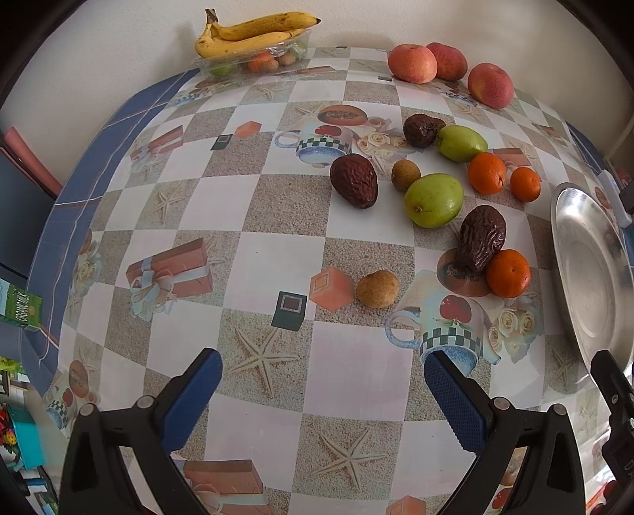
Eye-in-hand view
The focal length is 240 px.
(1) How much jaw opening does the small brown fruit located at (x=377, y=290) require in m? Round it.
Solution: 0.03 m
